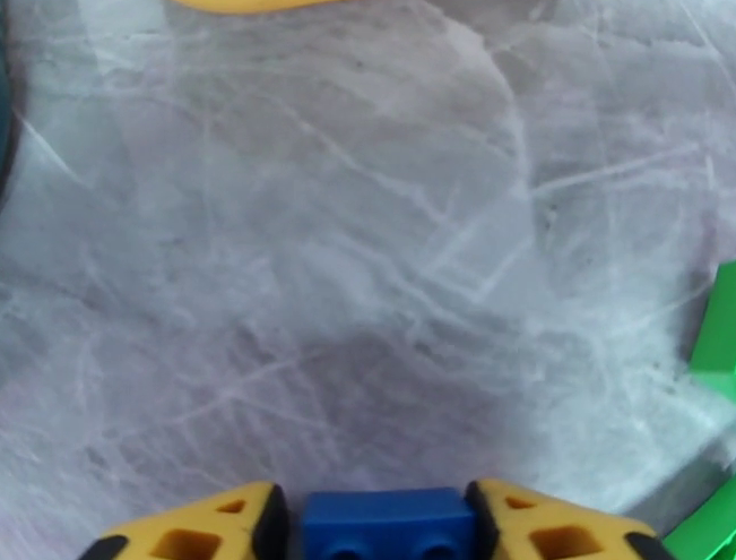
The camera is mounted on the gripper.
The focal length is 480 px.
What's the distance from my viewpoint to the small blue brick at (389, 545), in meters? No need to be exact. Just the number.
0.08

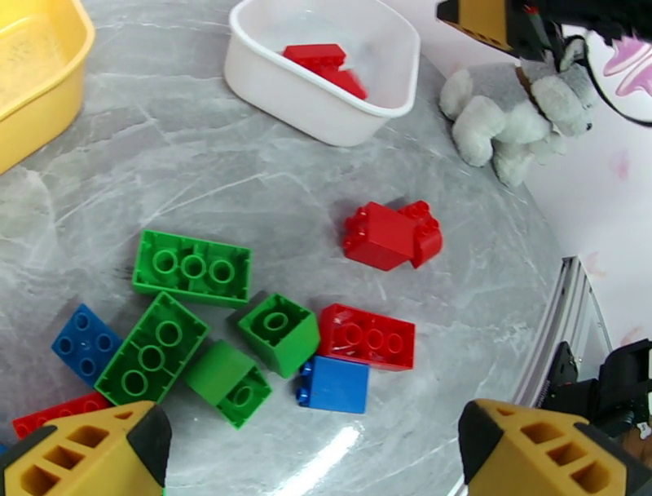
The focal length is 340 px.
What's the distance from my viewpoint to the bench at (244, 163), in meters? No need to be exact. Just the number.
0.24

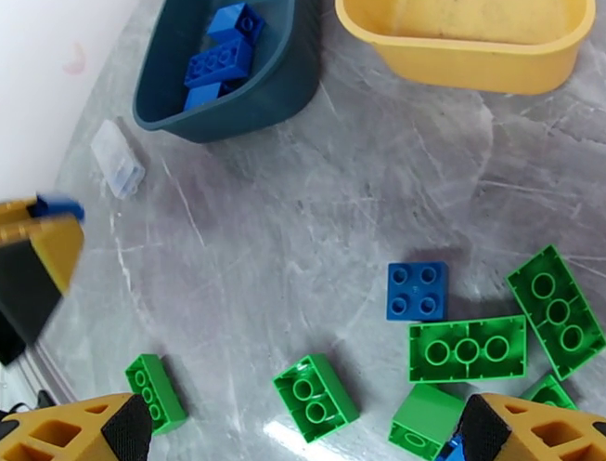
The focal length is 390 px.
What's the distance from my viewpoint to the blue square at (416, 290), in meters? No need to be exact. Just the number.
0.20

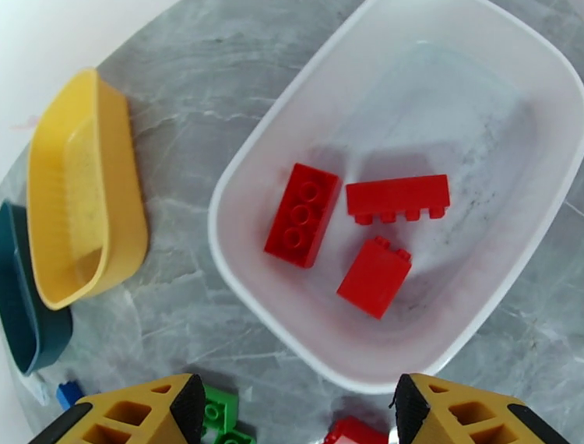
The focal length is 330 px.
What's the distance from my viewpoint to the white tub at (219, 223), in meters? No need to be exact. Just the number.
0.19

